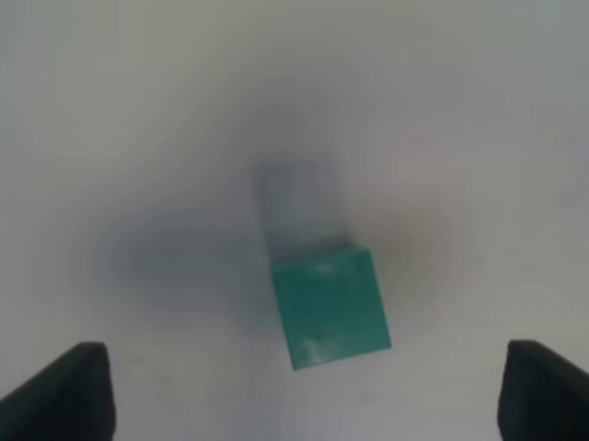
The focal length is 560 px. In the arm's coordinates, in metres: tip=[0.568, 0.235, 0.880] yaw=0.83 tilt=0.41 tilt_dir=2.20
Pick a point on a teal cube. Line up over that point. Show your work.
Teal cube: at (329, 303)
Where the gripper would land: (286, 297)
Offset right in the picture ≈ 0.018 m
Offset up in the picture ≈ -0.003 m
Picture right, in the arm's axes = (cos(yaw), sin(yaw)) = (cos(0.83), sin(0.83)) = (0.675, 0.738)
Picture up, in the arm's axes = (-sin(yaw), cos(yaw)) = (-0.738, 0.675)
Move = offset right * picture right + offset up * picture up = 0.018 * (0.675, 0.738) + (-0.003) * (-0.738, 0.675) = (0.014, 0.011) m
Target = tip + move = (0.568, 0.235) + (0.014, 0.011) = (0.582, 0.246) m
Length of the move = sqrt(0.014^2 + 0.011^2) = 0.018 m
Lined up before moving (within 0.02 m)? 0.018 < 0.02, so yes
